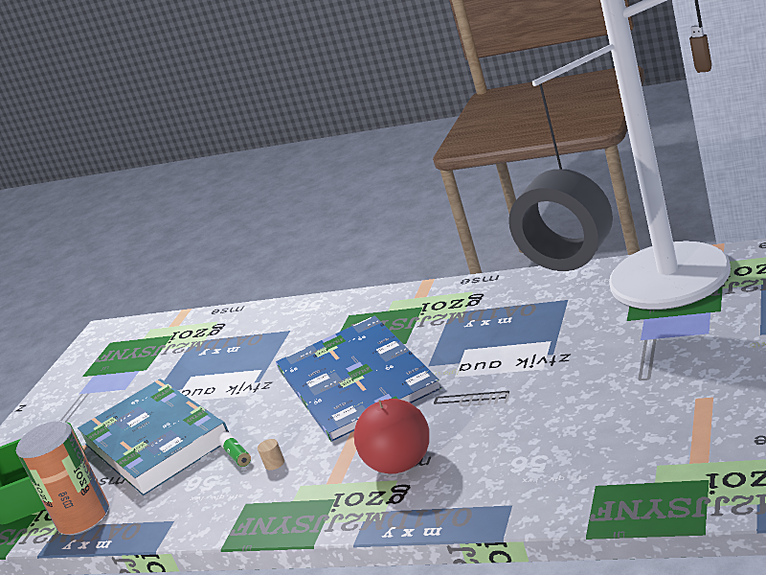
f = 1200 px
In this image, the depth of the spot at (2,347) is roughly 12.0 feet.
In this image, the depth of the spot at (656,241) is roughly 4.8 feet.
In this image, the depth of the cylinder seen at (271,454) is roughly 4.5 feet.
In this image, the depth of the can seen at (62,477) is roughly 4.5 feet.
